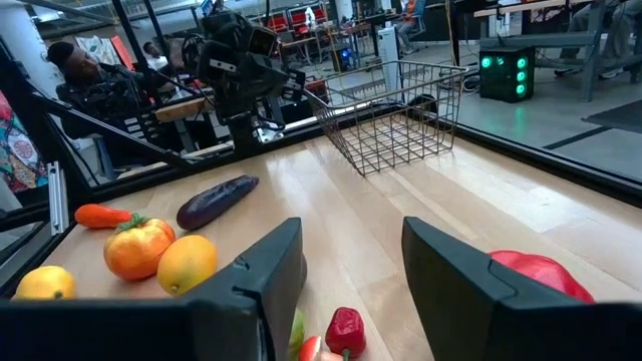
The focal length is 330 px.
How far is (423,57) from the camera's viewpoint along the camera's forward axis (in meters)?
4.42

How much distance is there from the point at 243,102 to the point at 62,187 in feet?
1.30

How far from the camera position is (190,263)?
337 millimetres

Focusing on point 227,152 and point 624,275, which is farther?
point 227,152

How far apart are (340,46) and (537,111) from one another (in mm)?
2687

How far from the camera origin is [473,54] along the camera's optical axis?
413.1 centimetres

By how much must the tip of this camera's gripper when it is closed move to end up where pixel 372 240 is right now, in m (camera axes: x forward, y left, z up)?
(0.255, -0.048, -0.048)

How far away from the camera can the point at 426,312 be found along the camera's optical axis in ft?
0.29

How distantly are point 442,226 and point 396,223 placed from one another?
0.05 metres

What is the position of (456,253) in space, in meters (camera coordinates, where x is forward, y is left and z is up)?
(0.076, -0.032, -0.017)

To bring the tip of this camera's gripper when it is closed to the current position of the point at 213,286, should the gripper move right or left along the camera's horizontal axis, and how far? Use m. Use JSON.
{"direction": "left", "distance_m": 0.031}

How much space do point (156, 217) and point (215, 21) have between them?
35.1 centimetres

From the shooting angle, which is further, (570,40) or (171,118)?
(570,40)

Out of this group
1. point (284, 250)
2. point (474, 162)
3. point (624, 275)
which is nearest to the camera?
point (284, 250)

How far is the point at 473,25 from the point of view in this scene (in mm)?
4147

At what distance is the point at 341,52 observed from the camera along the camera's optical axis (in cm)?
458.8

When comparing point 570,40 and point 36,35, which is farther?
point 36,35

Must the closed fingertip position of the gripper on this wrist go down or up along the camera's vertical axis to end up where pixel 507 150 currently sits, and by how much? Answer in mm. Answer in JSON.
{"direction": "up", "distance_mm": 63}

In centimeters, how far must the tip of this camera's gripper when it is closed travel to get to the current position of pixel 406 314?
18.9

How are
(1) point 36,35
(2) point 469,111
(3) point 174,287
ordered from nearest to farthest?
(3) point 174,287 < (2) point 469,111 < (1) point 36,35

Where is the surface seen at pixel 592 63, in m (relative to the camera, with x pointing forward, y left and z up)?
(2.764, -2.336, 1.006)

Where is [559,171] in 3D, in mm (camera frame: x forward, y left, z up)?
(402, -298, 11)

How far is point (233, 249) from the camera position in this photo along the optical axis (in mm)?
417

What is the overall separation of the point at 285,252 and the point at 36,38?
512.5 centimetres

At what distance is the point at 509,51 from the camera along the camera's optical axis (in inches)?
123.22

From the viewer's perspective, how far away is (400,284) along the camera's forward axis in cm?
29.6

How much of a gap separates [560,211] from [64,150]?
0.84 meters
